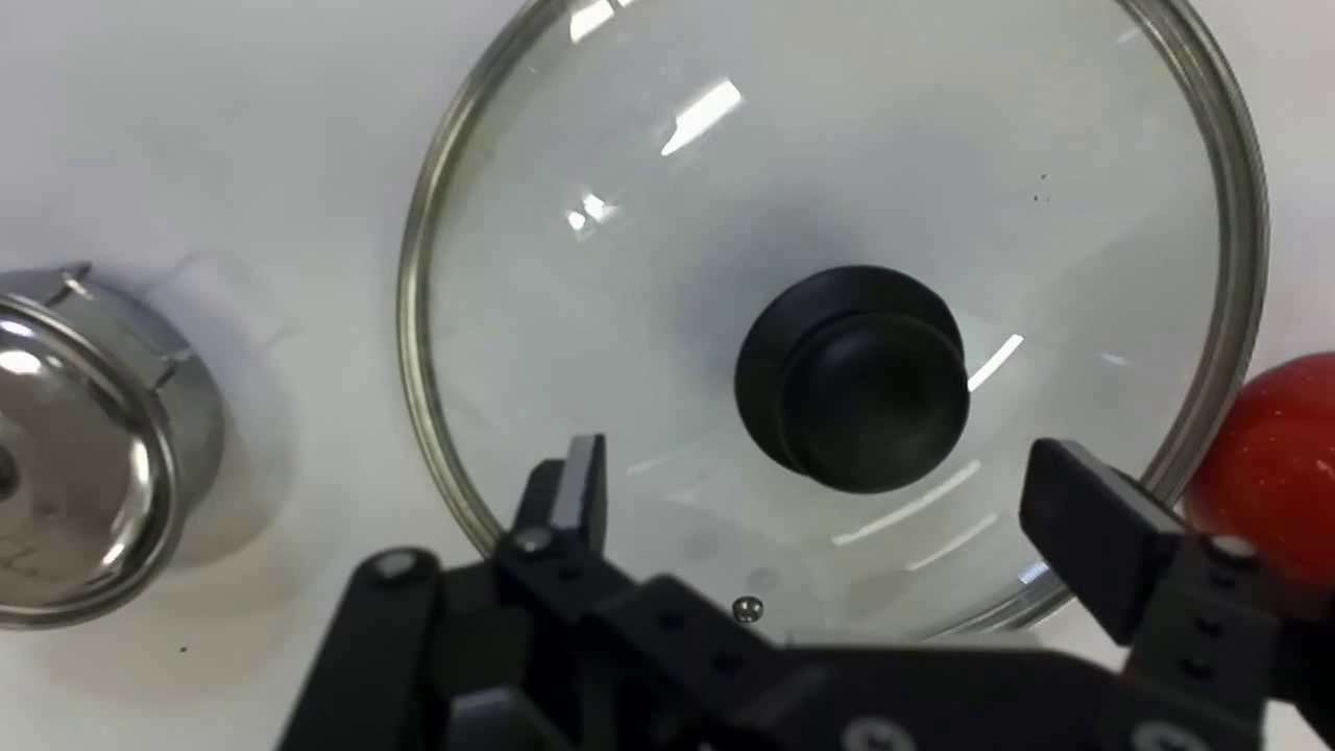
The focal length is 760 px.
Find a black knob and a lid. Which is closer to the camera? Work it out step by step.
Black knob: pixel (850, 363), depth ≈ 18.5 cm
Lid: pixel (836, 243), depth ≈ 23.6 cm
Compare the depths: 18.5 < 23.6
Answer: black knob
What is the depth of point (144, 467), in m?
0.208
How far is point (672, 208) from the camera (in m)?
0.228
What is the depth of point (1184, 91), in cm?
22.6
